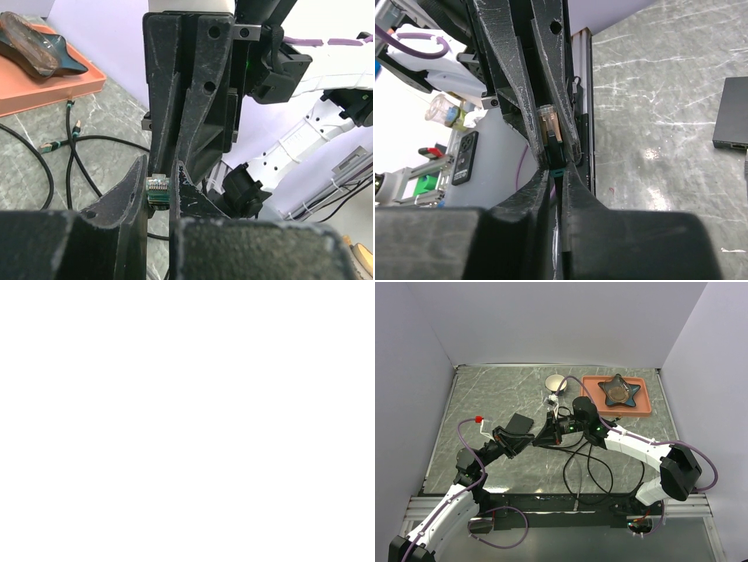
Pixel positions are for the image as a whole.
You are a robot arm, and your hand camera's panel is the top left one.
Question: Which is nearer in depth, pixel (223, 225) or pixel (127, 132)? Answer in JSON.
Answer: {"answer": "pixel (223, 225)"}

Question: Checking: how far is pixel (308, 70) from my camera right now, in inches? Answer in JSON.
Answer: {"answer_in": 13}

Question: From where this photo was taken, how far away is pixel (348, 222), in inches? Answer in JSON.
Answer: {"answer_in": 35}

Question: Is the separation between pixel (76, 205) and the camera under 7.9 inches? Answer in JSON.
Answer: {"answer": false}

